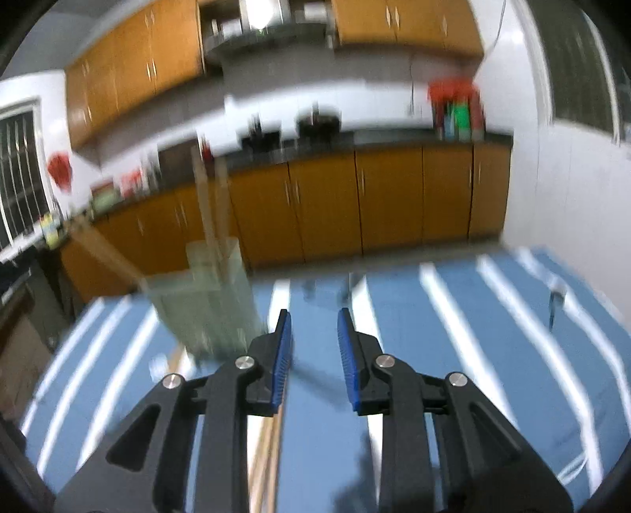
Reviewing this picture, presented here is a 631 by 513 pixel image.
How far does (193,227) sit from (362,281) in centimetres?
138.8

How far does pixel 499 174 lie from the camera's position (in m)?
1.24

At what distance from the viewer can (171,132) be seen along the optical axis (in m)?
1.63

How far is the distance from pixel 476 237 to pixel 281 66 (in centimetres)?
195.9

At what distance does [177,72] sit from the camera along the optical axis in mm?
1091

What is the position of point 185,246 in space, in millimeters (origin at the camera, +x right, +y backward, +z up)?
(-902, -1537, 78)

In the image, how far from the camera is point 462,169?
4.117ft

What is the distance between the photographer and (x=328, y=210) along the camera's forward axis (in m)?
1.43

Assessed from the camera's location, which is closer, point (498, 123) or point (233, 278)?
point (233, 278)

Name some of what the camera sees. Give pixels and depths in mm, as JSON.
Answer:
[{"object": "holder", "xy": [208, 308], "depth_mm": 247}]

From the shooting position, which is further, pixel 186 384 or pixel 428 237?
pixel 428 237

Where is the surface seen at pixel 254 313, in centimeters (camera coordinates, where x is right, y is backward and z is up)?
(-7.7, -30.6, -7.4)

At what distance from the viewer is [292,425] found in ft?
0.71

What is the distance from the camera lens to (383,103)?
1.56 meters

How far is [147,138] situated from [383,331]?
239.6 centimetres

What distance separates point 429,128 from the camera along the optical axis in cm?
161.2

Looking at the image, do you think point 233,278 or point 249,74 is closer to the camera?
point 233,278

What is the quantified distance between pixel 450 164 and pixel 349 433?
1.52 m
